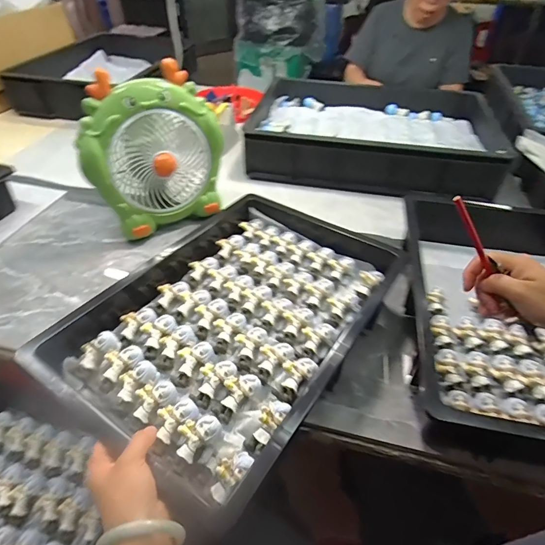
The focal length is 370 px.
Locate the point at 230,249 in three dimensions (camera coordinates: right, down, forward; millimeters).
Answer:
(-71, -38, 627)

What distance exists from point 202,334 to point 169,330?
0.045 m

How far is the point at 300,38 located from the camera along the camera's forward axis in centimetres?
198.5

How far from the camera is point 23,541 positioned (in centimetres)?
47.5

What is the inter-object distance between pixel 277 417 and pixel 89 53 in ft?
4.867

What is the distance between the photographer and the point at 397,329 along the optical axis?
1.860ft

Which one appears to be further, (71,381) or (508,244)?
(508,244)

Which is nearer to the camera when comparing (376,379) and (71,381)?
(71,381)

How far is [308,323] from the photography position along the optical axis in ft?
1.689

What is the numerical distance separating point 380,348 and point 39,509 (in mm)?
526

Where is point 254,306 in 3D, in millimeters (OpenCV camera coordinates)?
(-26, 50, 534)

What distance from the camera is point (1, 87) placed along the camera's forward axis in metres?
1.047

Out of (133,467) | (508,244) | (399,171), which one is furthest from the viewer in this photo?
(399,171)

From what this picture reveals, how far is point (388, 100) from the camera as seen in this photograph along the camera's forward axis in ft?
3.524

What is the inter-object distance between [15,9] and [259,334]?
1248mm

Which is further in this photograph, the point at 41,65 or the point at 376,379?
the point at 41,65

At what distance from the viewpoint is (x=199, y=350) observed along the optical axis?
0.473 metres

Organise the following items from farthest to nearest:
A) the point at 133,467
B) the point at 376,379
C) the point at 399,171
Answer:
the point at 399,171
the point at 376,379
the point at 133,467

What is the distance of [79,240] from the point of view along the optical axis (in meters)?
0.713

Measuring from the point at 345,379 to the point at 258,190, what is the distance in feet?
1.726

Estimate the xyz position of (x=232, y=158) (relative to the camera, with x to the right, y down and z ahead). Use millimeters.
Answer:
(-97, -278, 912)

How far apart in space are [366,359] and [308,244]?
212 mm

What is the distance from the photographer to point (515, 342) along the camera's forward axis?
52.0 cm
